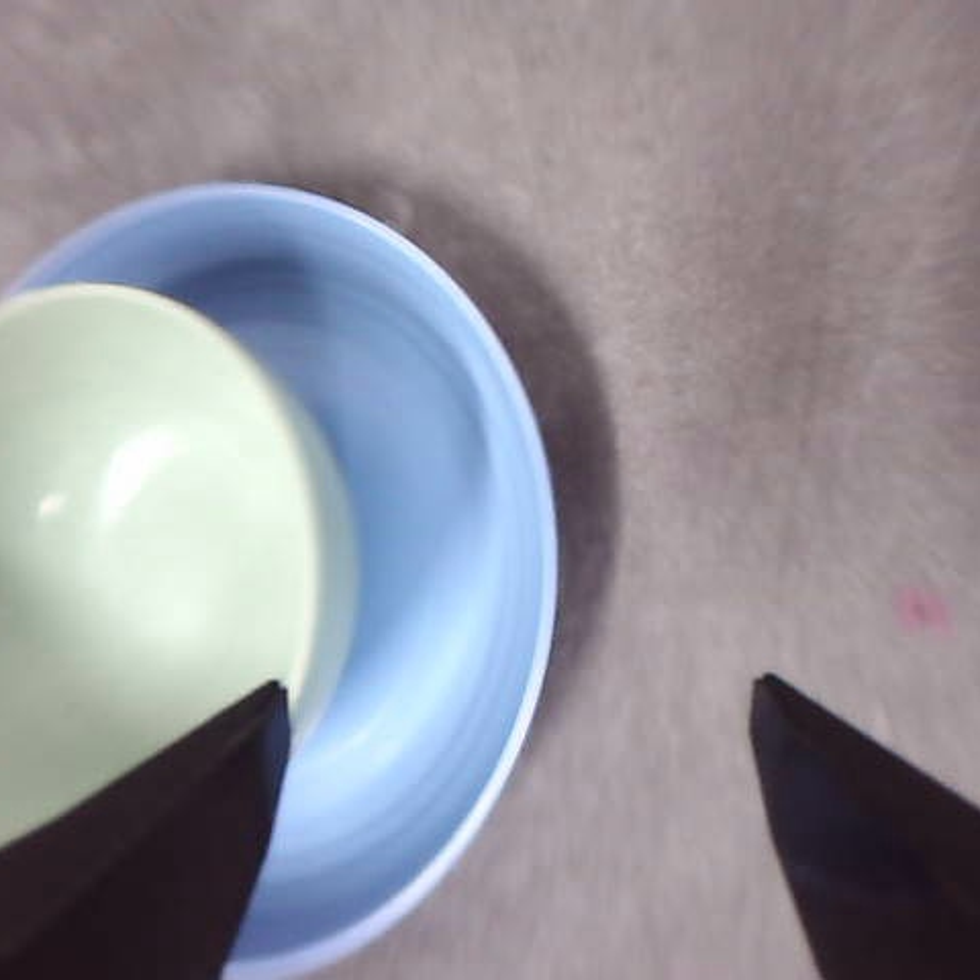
Q: You're trying to reach the plate near (442, 513). Move left or right?
A: left
Q: Say how far the tool tip is from the bowl near (74, 554).
A: 0.199 metres
Q: What is the remaining forward travel for the fingers to reach the plate near (442, 513)?
A: 0.117 metres
